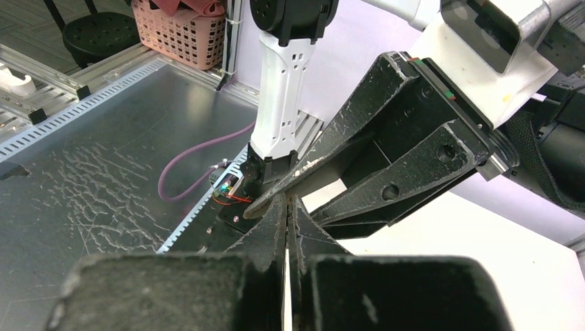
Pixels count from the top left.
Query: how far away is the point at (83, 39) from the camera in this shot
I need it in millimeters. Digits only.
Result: 1123
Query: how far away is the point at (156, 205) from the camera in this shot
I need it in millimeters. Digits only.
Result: 550
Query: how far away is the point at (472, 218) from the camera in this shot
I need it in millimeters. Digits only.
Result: 722
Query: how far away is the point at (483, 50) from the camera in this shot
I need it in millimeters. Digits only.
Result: 128
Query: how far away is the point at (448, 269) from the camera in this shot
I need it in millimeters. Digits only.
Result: 33
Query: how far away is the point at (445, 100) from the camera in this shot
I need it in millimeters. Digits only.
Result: 138
